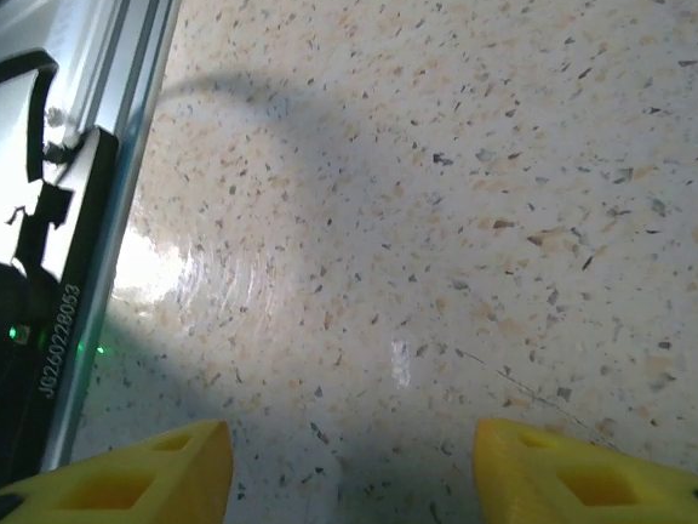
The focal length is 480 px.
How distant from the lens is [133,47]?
0.247 meters

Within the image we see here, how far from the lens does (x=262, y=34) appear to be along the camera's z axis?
19.0 centimetres

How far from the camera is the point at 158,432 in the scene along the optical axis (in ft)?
0.483

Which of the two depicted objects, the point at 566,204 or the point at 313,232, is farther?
the point at 313,232

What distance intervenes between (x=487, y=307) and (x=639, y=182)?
0.041m

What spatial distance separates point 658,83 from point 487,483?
0.093 m

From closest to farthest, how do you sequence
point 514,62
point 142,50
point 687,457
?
point 687,457
point 514,62
point 142,50

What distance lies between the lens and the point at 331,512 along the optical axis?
0.110m

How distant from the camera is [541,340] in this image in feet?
0.327

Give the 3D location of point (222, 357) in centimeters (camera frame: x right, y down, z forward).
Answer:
(-3.9, 2.9, 14.4)

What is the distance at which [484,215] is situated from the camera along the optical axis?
0.116 meters

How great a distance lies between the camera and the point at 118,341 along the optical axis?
6.80 inches

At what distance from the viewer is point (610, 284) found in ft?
0.317

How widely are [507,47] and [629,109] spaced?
0.125ft

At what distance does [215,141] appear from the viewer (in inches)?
7.19

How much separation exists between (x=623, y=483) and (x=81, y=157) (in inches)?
9.13

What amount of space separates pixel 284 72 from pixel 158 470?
0.478ft

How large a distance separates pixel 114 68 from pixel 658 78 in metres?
0.250

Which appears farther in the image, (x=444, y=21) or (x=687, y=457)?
(x=444, y=21)

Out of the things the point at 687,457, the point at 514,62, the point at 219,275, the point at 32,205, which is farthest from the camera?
the point at 32,205

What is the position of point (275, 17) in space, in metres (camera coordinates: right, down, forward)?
(-0.029, -0.098, 0.189)

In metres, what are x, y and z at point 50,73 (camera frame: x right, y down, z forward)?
(-0.133, -0.084, 0.209)

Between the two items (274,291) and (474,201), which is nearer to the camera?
(474,201)
